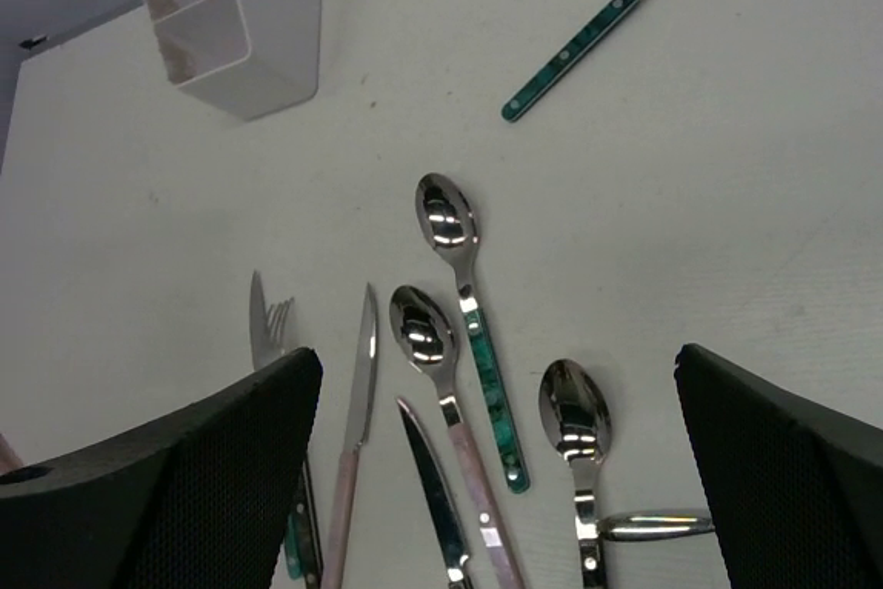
Q1. The pink-handled spoon located at (462, 462) is how far from the camera?
A1. About 37.4 centimetres

Q2. The pink-handled knife located at (357, 432) is how far from the camera?
A2. About 41.9 centimetres

Q3. The dark knife located at (440, 509) is how far from the camera?
A3. About 37.7 centimetres

Q4. The teal-handled spoon located at (480, 346) is how far from the camera?
A4. About 38.2 centimetres

Q5. The teal-handled fork located at (579, 43) is how far from the camera?
A5. About 39.6 centimetres

Q6. Does the end effector need a leftward or rightward shift to align with the teal-handled spoon located at (480, 346)?
A6. Left

Q7. Give the lateral move that would center the gripper on the dark knife located at (440, 509).
A7. 3.9 centimetres to the left

